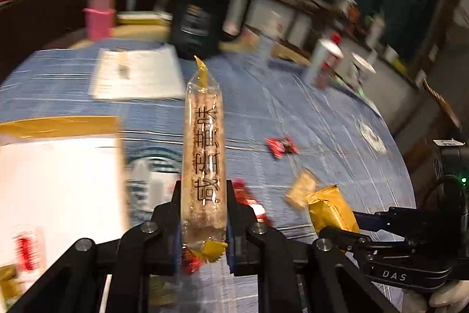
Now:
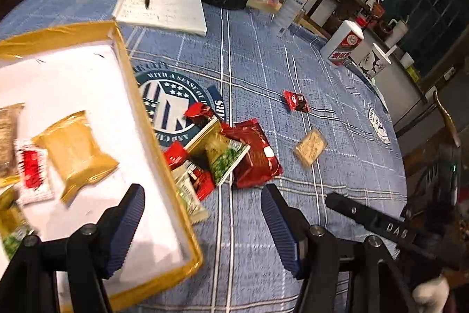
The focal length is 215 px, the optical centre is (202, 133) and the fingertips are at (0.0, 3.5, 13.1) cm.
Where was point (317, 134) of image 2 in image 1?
[307, 174]
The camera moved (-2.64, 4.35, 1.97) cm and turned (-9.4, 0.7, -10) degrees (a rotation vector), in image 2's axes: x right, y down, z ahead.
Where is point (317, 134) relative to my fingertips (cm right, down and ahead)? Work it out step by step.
In image 1: (307, 174)
Lens distortion: too large to triangulate
Estimated depth: about 31.6 cm
Right of the camera: about 18.8 cm
Down from the camera: about 0.1 cm
From the fingertips = (right, down, depth) - fingertips = (18.8, 0.1, 31.6) - (0.0, 3.5, 13.1) = (18.8, -3.4, 18.5) cm
Between the fingers? no
